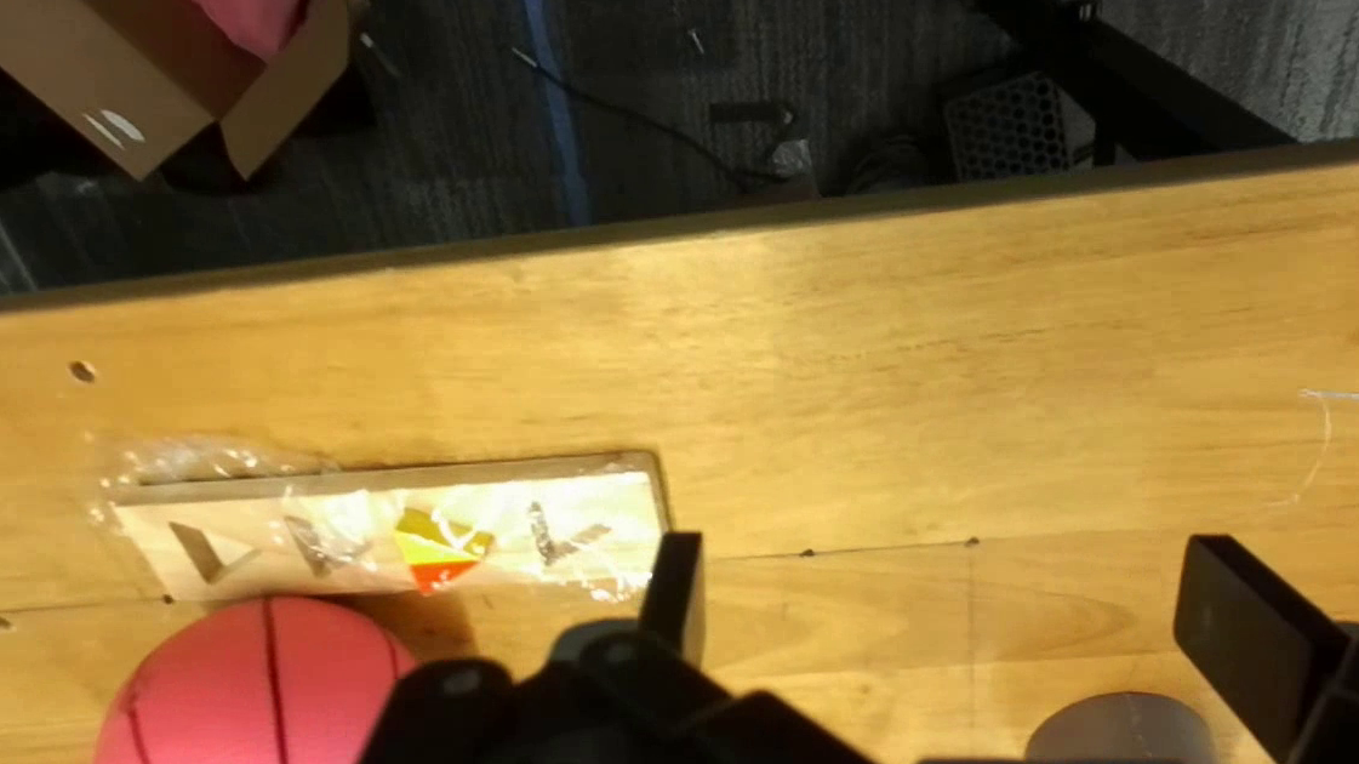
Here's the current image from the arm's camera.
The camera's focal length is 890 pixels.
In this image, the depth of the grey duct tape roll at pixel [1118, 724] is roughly 41.0 cm.
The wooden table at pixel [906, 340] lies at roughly 31.5 cm from the camera.
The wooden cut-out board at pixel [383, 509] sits 34.8 cm from the camera.
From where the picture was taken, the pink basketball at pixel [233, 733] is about 31.7 cm away.
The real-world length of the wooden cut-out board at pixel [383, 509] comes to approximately 21.9 cm.
